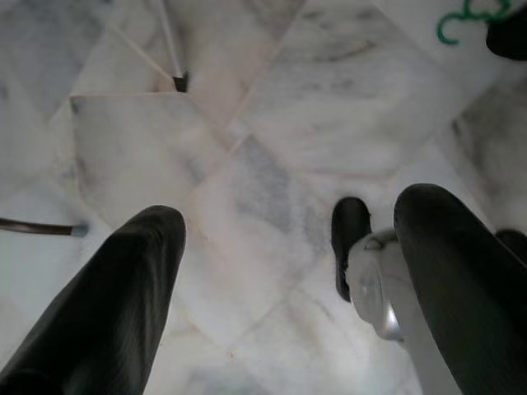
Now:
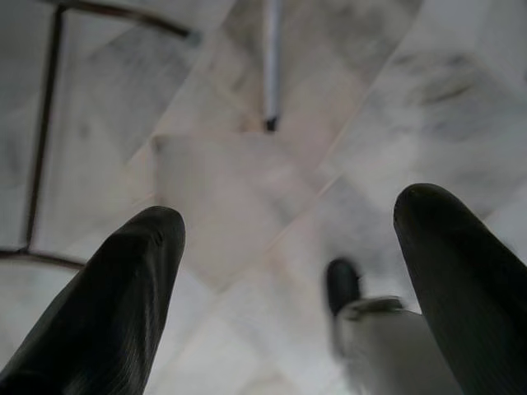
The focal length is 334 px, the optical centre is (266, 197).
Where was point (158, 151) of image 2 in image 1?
[75, 112]
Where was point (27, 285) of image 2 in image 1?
out of view
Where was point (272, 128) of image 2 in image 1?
[184, 88]
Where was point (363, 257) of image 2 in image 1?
[272, 213]
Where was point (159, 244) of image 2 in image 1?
on the gripper
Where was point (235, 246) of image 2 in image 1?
[150, 204]
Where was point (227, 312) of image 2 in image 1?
hidden
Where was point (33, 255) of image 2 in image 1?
out of view
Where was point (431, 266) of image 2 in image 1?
on the gripper
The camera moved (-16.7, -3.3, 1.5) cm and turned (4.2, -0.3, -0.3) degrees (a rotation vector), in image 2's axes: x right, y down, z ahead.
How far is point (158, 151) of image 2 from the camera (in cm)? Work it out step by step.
Match in image 1: (75, 112)
Lens distortion: small
With the camera's turn undone = (75, 112) rotated by (-4.2, 0.3, 0.3) degrees = (81, 137)
Disparity in x = 81 - 158 = -77 px
Pixels from centre = 81 - 266 = -185 px
Depth = (focal length * move right - pixels from centre * move ahead) / disparity = (334 * (-16.7) - (-185) * 1.5) / (-77) = (-5577.8 - (-277.5)) / (-77) = -5300.3 / (-77) = 68.8 cm
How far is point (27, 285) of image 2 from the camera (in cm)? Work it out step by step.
Match in image 1: out of view, so can't triangulate
Depth ~ 76.5 cm
